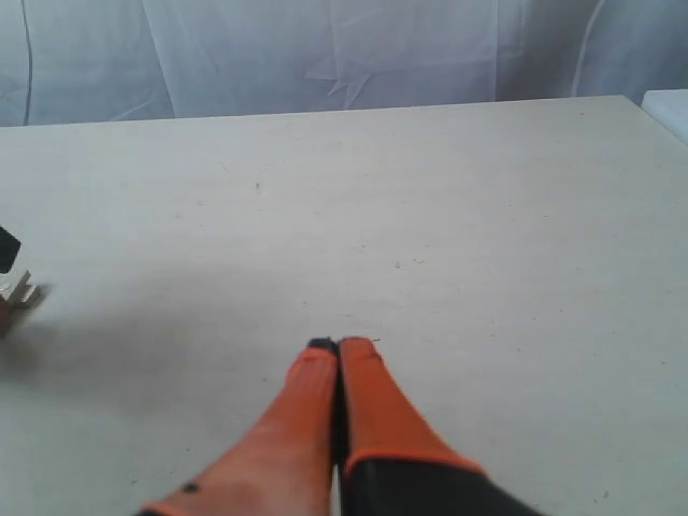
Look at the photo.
Q1. Looking at this photo, is the spot at pixel [344, 398] farther from the camera than the spot at pixel [77, 95]?
A1. No.

Q2. Is distance camera to the spot at pixel [329, 66] smaller than 160 centimetres?
A2. Yes.

Q3. From this vantage point, how far off is the spot at pixel [161, 485]? A rough figure will do.
A3. In camera coordinates, the spot at pixel [161, 485] has a depth of 28 centimetres.

